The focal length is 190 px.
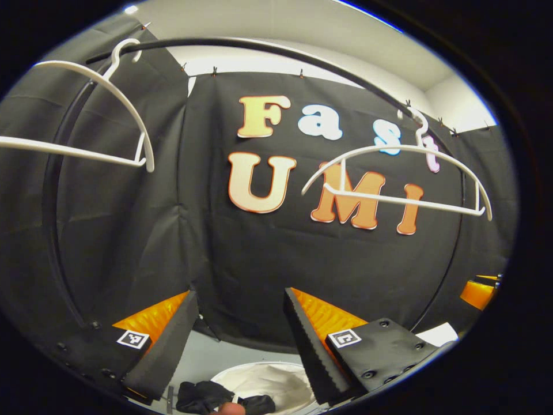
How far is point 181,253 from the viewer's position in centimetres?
89.3

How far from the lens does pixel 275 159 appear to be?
0.812 m

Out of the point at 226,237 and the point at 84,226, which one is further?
the point at 226,237

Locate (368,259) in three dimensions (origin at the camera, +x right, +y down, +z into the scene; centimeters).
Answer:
(46.5, 27.6, 79.4)

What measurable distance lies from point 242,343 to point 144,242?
1.015 m

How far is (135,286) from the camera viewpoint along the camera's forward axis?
57.5 cm

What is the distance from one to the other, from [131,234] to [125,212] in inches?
4.45

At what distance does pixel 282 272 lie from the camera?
0.830 m

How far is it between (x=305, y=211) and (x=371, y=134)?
610mm

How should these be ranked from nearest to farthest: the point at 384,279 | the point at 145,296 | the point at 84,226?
the point at 84,226
the point at 145,296
the point at 384,279

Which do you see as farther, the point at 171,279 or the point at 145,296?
the point at 171,279

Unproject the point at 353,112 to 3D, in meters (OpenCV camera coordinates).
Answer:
(0.466, -0.595, 0.843)

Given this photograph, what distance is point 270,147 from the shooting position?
83.6 cm

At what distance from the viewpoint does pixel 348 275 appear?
805mm

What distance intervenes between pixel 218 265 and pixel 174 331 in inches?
34.92

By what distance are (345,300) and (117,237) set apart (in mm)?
1132

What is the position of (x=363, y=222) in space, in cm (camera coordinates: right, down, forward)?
(40.5, 7.6, 77.9)

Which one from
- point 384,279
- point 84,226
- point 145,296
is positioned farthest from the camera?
point 384,279

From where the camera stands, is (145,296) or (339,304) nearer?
(145,296)

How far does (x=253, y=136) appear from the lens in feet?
2.770

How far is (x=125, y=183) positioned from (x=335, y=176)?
2.936ft

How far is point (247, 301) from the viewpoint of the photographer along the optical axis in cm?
88.9

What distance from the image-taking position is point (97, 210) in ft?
1.366
